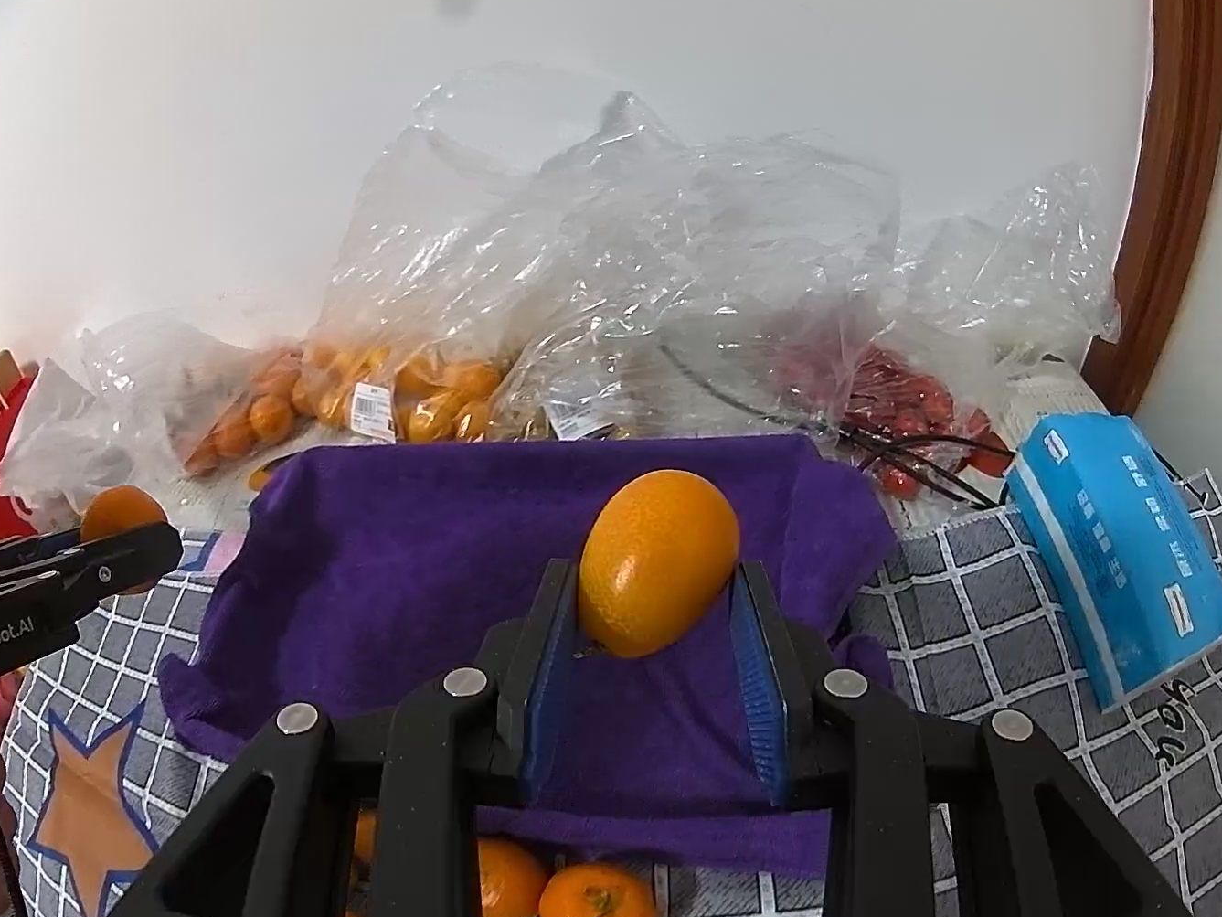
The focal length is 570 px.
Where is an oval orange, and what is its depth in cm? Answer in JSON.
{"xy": [658, 562], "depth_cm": 10.8}
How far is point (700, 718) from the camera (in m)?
0.227
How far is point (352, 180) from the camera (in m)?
0.361
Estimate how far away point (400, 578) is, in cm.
29.3
